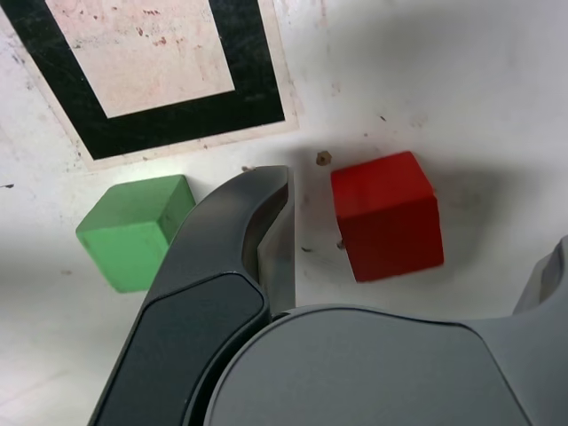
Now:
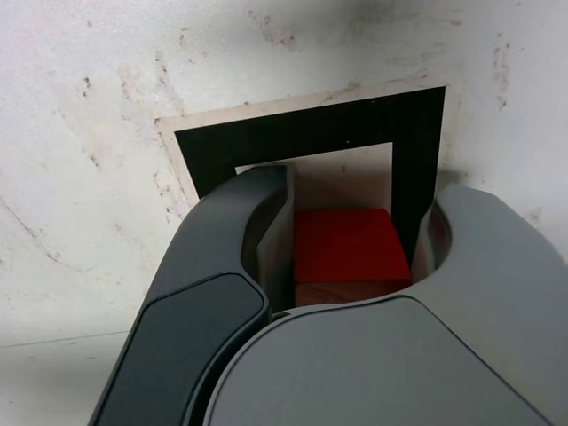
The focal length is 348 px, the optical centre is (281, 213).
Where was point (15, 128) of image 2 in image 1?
out of view
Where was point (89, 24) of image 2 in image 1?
out of view
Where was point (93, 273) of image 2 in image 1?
out of view
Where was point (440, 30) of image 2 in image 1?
out of view
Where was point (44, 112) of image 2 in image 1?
out of view
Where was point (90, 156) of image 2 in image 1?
out of view
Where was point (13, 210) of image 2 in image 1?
out of view
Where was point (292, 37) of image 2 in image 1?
out of view
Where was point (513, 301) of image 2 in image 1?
out of view
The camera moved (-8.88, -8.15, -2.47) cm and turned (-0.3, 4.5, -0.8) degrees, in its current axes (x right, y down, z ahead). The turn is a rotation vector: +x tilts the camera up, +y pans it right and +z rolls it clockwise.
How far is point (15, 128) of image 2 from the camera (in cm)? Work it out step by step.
Match in image 1: out of view, so can't triangulate
Depth by eye: about 11.7 cm
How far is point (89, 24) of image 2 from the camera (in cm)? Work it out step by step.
Match in image 1: out of view, so can't triangulate
Depth by eye: about 10.0 cm
